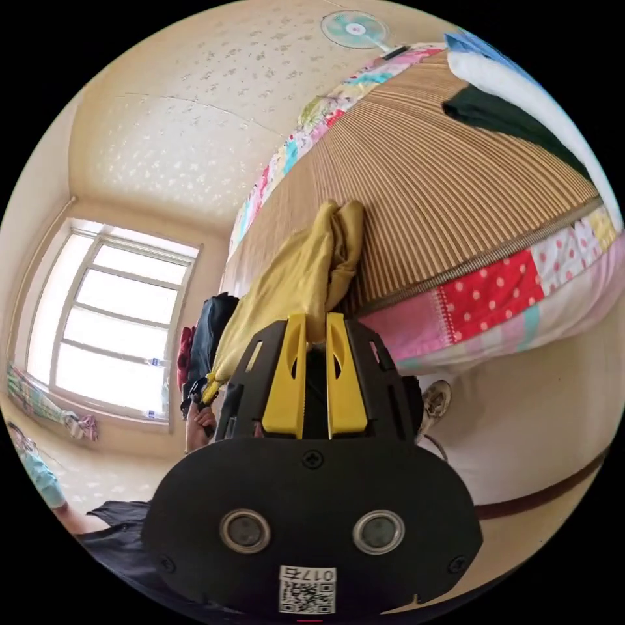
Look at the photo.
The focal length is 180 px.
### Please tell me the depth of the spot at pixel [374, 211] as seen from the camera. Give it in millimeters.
234 mm

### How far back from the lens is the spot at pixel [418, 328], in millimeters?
170 mm

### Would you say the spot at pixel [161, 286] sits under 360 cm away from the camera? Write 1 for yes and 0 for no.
1

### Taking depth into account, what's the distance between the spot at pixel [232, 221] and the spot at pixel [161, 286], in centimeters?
98.5 cm

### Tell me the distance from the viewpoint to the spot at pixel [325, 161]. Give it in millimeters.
418 mm

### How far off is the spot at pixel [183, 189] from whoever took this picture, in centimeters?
117.4 cm

